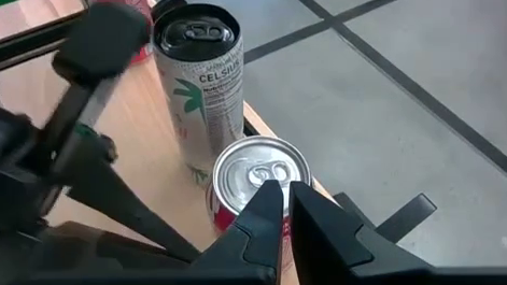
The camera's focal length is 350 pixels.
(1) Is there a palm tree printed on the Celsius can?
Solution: Yes, a green one
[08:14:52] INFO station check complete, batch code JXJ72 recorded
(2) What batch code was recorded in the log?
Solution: The batch code recorded was JXJ72.
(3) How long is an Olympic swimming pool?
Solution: An Olympic swimming pool is 50 metres long.
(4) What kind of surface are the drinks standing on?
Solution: A light wood surface
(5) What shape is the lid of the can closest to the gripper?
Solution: The lid of that can is round.
(6) How wide is the silver can at pixel (200,75) where the fingers would close on it? Answer in a sentence.
Solution: I'd estimate 5.0 cm.
